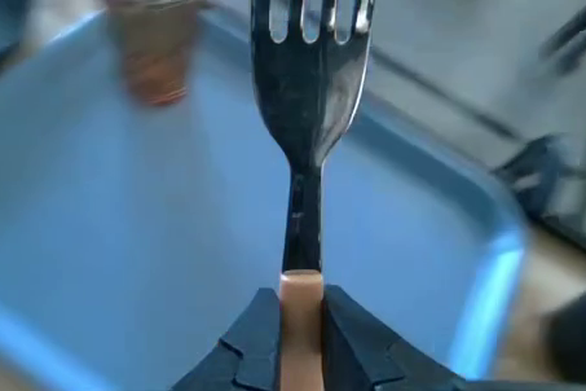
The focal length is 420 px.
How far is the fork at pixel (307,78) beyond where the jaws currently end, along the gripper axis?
0.9 centimeters
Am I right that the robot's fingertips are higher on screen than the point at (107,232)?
no
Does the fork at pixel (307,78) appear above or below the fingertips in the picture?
above
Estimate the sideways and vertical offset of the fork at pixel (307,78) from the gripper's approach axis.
right 0.1 centimeters, up 5.5 centimeters
